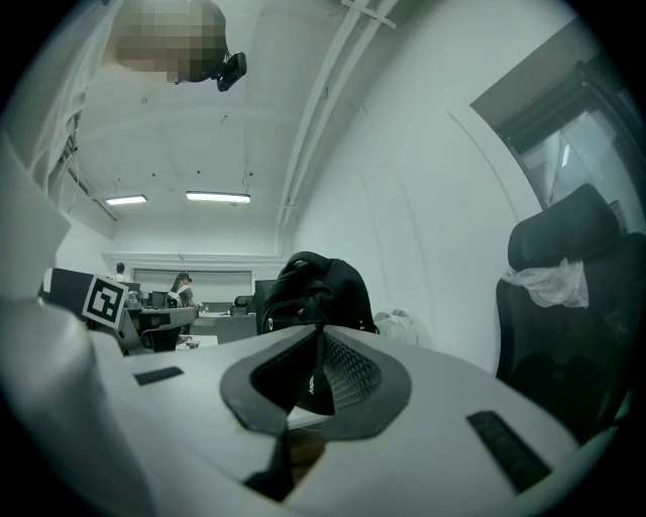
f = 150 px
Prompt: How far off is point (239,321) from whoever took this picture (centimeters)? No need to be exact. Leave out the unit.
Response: 76

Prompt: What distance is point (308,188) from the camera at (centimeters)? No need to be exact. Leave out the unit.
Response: 261

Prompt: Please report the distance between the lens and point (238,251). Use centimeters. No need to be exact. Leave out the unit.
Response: 334

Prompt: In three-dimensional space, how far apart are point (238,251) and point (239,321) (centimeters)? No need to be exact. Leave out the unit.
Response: 304

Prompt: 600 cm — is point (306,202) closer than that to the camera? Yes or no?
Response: Yes

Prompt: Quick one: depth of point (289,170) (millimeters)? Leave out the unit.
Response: 1929

